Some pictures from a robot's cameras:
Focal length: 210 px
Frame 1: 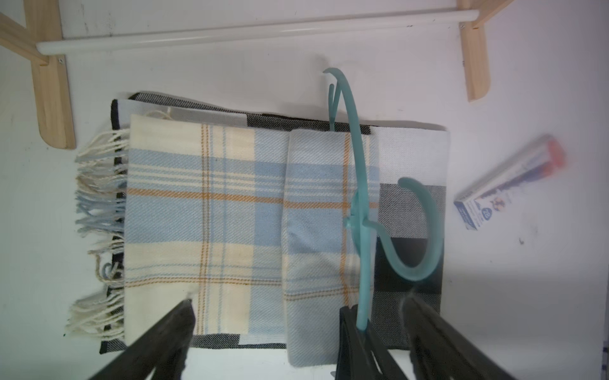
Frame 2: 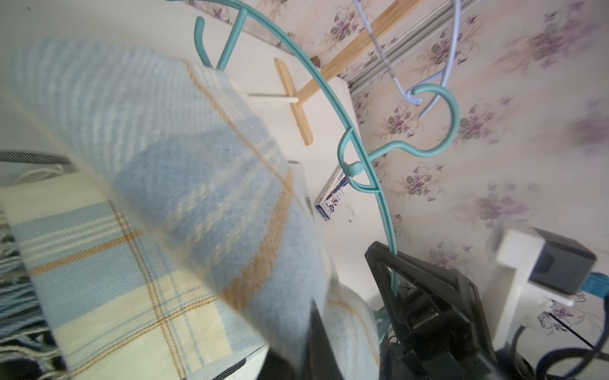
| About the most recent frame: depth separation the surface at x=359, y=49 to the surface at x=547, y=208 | 10.1 centimetres. |
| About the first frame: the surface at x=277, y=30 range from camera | 29.2 centimetres. |
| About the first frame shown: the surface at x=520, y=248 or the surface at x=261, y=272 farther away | The surface at x=520, y=248. |
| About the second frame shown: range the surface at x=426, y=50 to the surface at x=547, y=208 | 51.8 centimetres. |
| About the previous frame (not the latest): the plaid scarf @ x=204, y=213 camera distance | 26.4 centimetres. |
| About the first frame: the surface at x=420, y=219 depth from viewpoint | 32.0 centimetres. |
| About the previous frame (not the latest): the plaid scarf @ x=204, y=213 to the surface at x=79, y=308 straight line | 20.5 centimetres. |
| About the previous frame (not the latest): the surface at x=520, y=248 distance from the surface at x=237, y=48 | 52.0 centimetres. |
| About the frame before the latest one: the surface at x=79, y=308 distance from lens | 27.5 centimetres. |
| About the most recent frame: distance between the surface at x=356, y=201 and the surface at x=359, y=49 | 37.0 centimetres. |
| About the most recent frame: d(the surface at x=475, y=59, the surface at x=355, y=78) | 36.5 centimetres. |
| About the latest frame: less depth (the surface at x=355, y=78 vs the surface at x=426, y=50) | The surface at x=426, y=50. |
